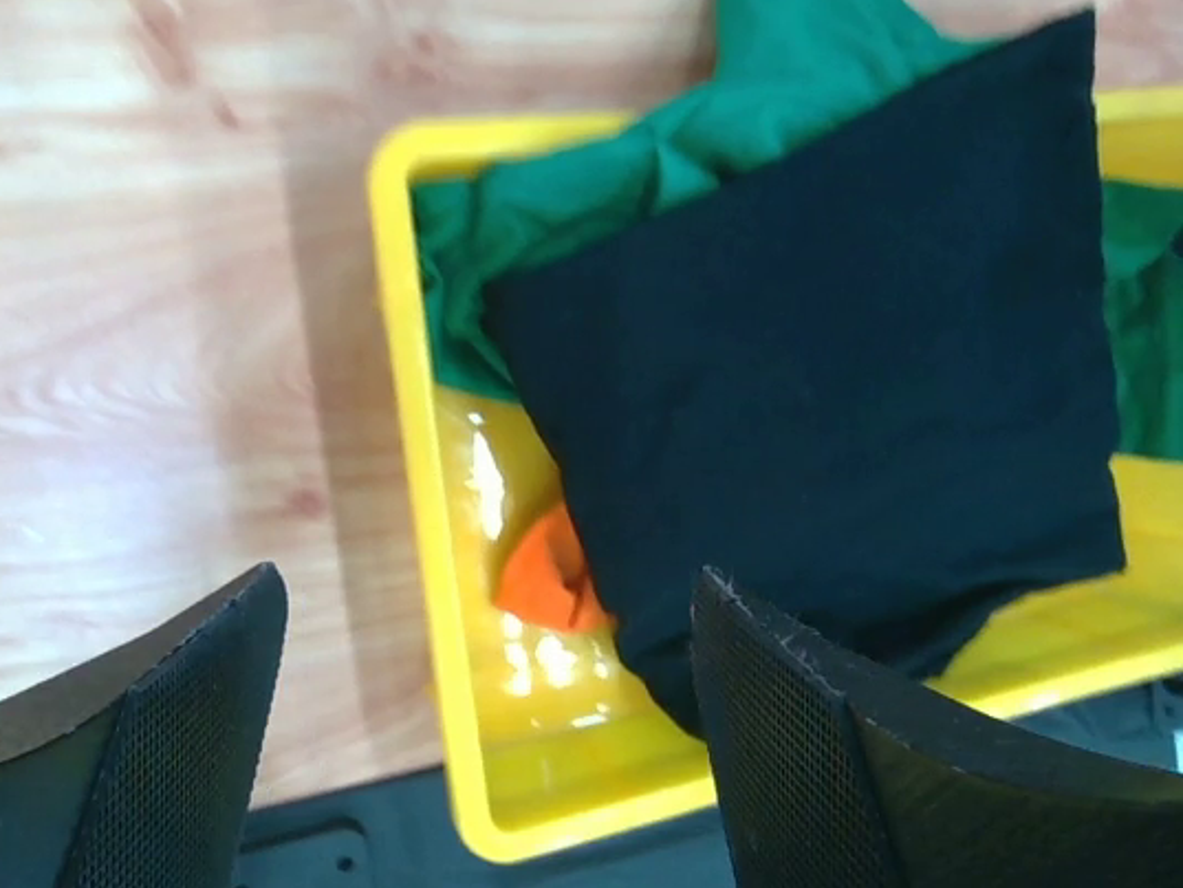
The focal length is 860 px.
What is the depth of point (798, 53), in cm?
30.6
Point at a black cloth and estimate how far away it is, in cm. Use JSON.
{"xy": [822, 382], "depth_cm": 29.9}
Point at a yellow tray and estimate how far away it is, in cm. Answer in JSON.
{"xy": [562, 756], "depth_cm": 34.5}
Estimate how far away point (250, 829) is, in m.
0.334
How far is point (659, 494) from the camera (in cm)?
30.0
